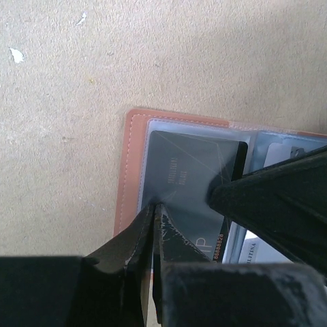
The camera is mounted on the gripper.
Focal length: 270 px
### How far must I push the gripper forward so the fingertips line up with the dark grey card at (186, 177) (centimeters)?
1.4 centimeters.

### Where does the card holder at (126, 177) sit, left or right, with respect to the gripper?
Left.

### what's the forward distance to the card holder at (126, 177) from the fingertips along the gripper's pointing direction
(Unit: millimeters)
15 millimeters.

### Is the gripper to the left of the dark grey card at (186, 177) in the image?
Yes.

